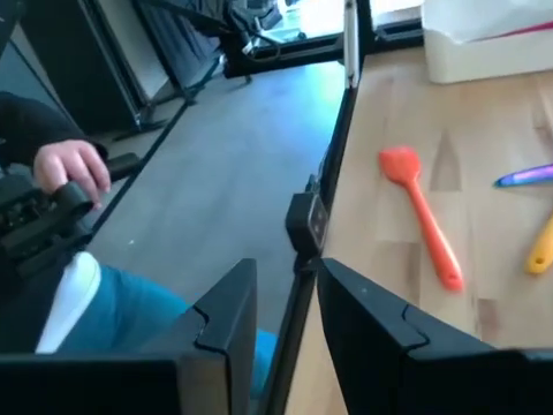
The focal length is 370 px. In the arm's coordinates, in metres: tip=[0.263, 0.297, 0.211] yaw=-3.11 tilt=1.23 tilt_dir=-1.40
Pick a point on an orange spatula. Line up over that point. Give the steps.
Orange spatula: pixel (396, 159)
Where the gripper would land: below the picture
Gap right in the picture ≈ 0.088 m
Gap up in the picture ≈ 0.300 m
Picture right, in the arm's axes = (cos(yaw), sin(yaw)) = (cos(-3.11), sin(-3.11)) = (-1.000, -0.032)
Picture up, in the arm's axes = (-sin(yaw), cos(yaw)) = (0.032, -1.000)
Move = gap right × picture right + gap up × picture up = 0.088 × (-1.000, -0.032) + 0.300 × (0.032, -1.000) = (-0.078, -0.303) m
Target = tip + move = (0.263, 0.297) + (-0.078, -0.303) = (0.185, -0.006) m
Distance to move = √((-0.078)² + (-0.303)²) = 0.313 m
Lined up before moving (within 0.02 m)? 0.313 ≥ 0.02, so no
